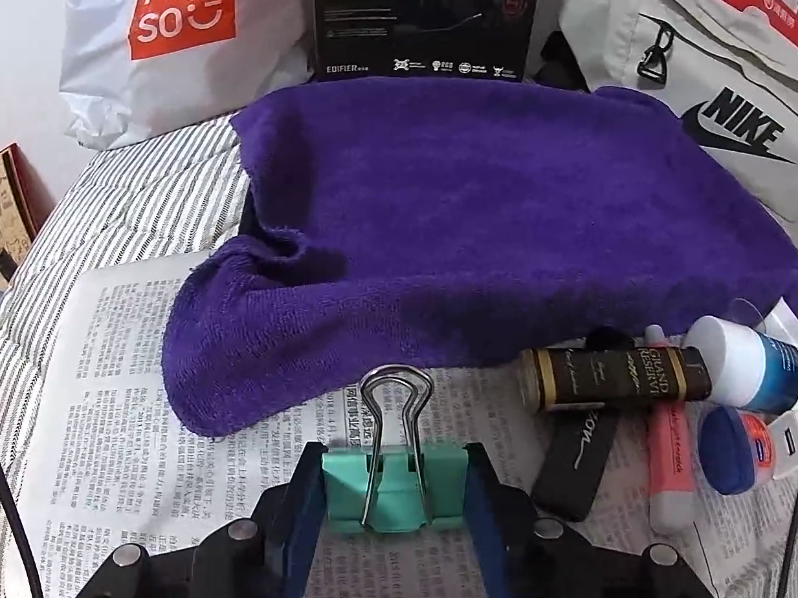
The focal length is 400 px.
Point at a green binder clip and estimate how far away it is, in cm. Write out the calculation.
Location: (412, 489)
Edge pixels: (336, 449), (463, 449)
Size in pixels = 463 - 336 = 127 px
Real size ≈ 3.6 cm
Depth = focal length × real size / size in pixels = 400 × 3.6 / 127 = 11.3 cm
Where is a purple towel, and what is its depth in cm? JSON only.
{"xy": [433, 224], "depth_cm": 18.6}
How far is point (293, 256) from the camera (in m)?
0.140
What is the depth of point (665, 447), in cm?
11.6
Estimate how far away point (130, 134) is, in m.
0.258
